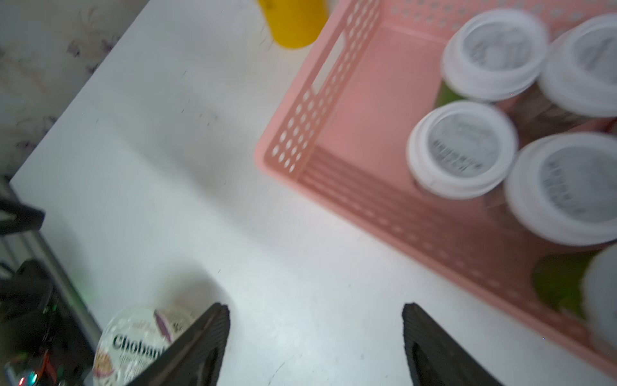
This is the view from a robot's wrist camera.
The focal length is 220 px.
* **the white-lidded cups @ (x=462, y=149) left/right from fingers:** Right 116mm.
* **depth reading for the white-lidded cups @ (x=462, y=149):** 164mm.
